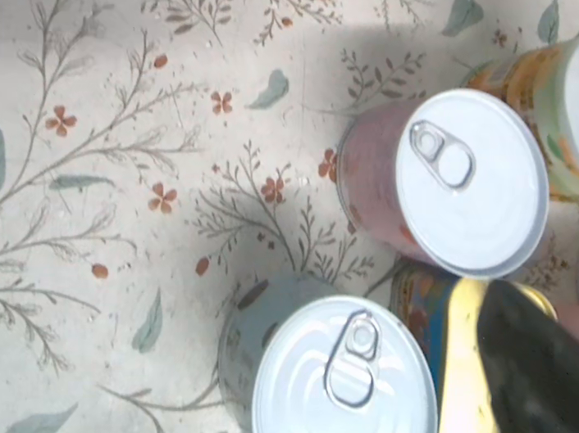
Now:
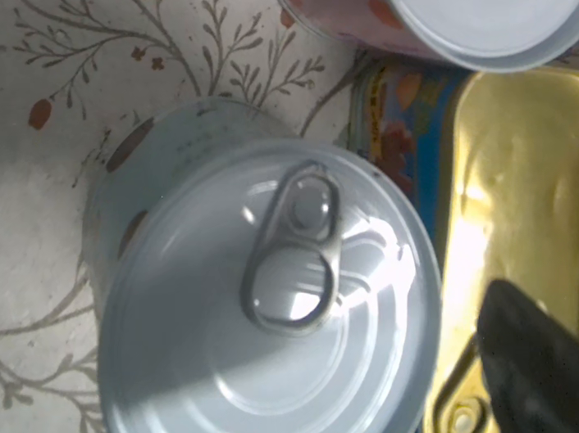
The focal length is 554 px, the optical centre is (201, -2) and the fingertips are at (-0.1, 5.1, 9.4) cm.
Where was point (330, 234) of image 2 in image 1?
[373, 356]
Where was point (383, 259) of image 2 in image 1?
[404, 378]
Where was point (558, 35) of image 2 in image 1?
[510, 260]
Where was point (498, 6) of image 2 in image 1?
[473, 239]
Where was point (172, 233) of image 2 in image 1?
[291, 337]
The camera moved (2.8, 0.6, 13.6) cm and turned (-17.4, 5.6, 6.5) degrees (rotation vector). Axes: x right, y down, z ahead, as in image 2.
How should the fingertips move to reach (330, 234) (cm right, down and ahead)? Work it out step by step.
Same point in image 1: (373, 356)
Lens distortion: small, but non-square pixels can throw off triangulation
Estimated depth ≈ 11.8 cm
Right of the camera ≈ 2.8 cm
Down from the camera ≈ 4.7 cm
From the fingertips = (right, down, depth) − fingertips = (2.8, 4.7, 11.8) − (-0.1, 5.1, 9.4) = (2.9, -0.4, 2.4) cm
Between the fingers? no
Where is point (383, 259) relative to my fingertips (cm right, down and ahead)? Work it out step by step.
Same point in image 1: (404, 378)
Lens distortion: small, but non-square pixels can throw off triangulation
Estimated depth ≈ 12.1 cm
Right of the camera ≈ 4.0 cm
Down from the camera ≈ 5.3 cm
From the fingertips = (right, down, depth) − fingertips = (4.0, 5.3, 12.1) − (-0.1, 5.1, 9.4) = (4.1, 0.2, 2.7) cm
Between the fingers? no
